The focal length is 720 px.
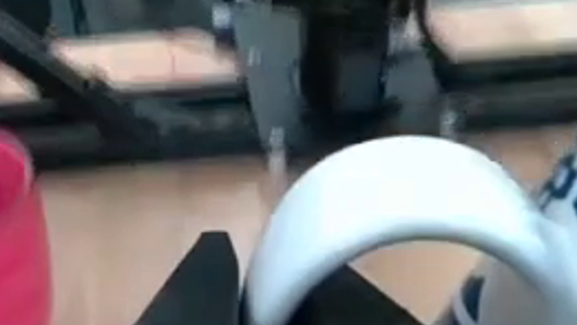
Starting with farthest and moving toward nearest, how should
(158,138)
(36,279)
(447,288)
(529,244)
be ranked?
(158,138), (447,288), (36,279), (529,244)

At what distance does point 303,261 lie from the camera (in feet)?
0.279

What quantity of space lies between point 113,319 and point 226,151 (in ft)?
0.480

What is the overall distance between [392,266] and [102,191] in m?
0.181

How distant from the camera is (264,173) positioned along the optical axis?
46.1 centimetres

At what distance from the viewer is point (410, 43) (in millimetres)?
513

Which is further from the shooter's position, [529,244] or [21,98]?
[21,98]

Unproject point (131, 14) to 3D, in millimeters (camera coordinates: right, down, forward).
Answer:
(-516, -486, 2314)

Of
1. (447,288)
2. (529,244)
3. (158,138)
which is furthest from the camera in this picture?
(158,138)

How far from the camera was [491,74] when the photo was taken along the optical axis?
533mm

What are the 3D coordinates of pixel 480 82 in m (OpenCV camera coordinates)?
(0.131, -0.056, 0.530)

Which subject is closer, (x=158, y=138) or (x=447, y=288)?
(x=447, y=288)

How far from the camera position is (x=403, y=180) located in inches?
3.49

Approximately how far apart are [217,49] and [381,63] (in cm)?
17.8

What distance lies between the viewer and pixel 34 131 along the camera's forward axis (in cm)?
46.3

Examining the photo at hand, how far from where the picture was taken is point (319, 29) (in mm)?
446

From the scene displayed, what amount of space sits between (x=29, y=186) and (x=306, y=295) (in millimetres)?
225

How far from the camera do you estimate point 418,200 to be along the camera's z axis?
8.6 centimetres

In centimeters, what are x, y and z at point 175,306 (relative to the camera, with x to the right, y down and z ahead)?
(-1.3, 1.6, 8.1)

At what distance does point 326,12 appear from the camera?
431mm

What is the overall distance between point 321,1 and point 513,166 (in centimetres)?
15.8

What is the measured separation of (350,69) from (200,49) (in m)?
0.184
